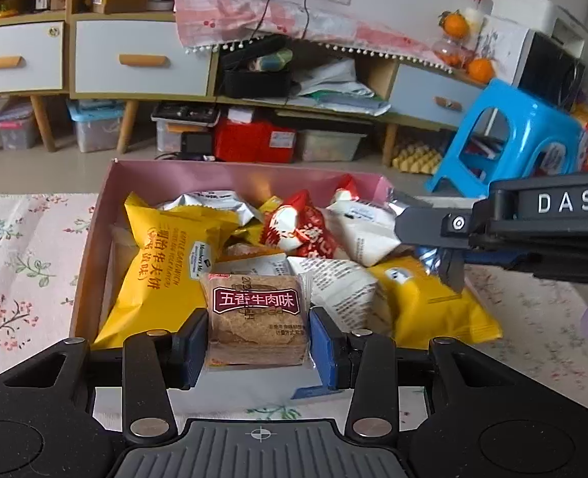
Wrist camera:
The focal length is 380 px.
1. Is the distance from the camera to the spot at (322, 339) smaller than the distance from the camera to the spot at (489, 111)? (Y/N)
Y
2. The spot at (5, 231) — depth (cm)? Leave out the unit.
24.5
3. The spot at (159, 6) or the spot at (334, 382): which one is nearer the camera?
spot at (334, 382)
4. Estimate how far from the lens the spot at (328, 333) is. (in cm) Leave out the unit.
11.2
